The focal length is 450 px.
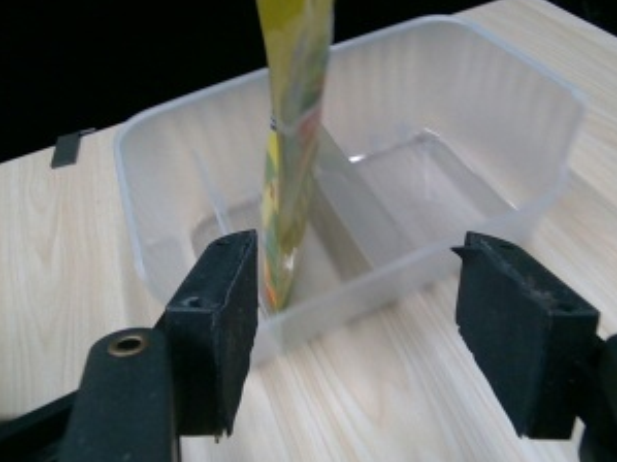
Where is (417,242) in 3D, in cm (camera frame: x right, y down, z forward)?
(7.3, 0.8, 29.7)

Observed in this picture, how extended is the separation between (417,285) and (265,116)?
0.15m

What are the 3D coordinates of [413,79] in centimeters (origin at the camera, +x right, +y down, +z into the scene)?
(7.7, -11.1, 32.5)

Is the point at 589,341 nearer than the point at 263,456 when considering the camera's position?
Yes

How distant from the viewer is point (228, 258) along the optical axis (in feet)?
0.29

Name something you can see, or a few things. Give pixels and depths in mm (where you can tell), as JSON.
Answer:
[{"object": "clear plastic tub", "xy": [518, 97]}, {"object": "yellow pouch", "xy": [291, 139], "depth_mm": 160}]

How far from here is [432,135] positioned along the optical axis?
0.35 meters

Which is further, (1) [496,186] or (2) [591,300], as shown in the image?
(1) [496,186]

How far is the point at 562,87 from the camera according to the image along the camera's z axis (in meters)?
0.24

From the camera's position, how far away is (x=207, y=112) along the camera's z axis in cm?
28.3

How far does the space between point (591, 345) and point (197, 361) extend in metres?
0.06

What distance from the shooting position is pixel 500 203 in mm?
306

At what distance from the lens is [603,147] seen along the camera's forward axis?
12.92 inches

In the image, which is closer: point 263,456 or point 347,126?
point 263,456

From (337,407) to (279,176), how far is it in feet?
0.45

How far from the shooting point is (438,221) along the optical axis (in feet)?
1.00

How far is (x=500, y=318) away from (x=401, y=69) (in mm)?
268

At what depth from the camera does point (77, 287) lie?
309mm
